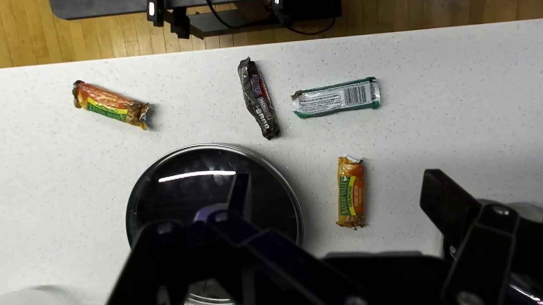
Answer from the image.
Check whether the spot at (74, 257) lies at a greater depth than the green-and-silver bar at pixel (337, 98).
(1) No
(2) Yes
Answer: 2
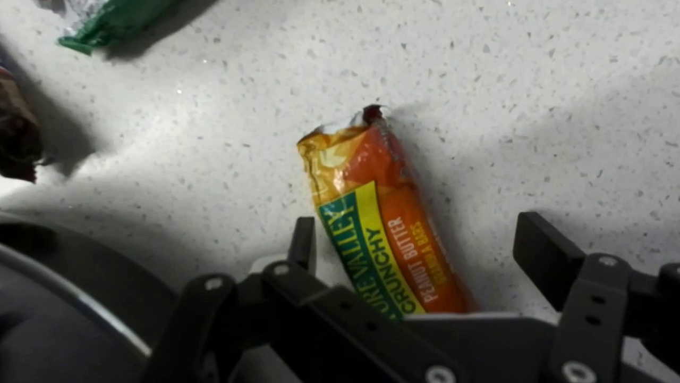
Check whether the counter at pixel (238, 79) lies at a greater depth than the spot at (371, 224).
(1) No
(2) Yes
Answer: 2
